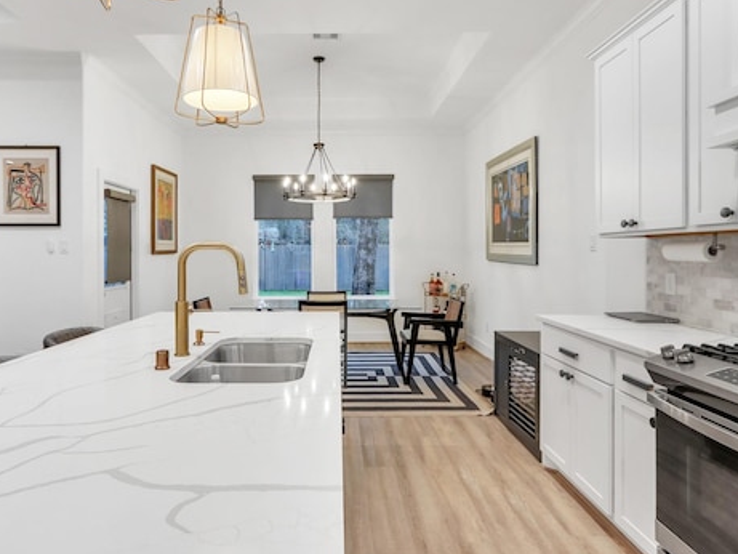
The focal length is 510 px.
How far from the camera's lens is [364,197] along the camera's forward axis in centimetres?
668

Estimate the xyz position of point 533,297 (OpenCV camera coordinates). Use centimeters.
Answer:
(139, 17, 438)

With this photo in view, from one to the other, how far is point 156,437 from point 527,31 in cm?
375

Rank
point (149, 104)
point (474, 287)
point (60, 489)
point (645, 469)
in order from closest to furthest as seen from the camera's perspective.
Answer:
1. point (60, 489)
2. point (645, 469)
3. point (149, 104)
4. point (474, 287)

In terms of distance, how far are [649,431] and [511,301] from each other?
311 centimetres

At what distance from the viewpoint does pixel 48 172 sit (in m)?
3.91

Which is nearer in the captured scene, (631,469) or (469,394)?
(631,469)

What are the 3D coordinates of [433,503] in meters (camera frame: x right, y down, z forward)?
(0.30, 1.09, 2.46)

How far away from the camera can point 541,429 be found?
2.84 meters

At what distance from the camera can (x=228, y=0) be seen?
3118 mm

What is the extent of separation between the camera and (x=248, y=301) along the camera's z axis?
6.73 metres

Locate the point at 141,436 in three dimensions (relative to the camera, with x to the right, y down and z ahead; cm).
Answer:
(-43, 30, 93)

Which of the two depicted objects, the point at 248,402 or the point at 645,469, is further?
the point at 645,469

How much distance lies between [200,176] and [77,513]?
6.43m

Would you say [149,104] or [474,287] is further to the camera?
[474,287]

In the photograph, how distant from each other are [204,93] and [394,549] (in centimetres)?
206

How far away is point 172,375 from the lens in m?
1.44

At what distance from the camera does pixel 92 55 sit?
12.8 feet

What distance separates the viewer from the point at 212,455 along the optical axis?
0.85 meters

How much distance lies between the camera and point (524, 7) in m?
3.29

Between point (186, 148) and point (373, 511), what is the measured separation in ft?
18.3

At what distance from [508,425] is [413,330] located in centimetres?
141

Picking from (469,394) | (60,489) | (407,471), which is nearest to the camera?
(60,489)
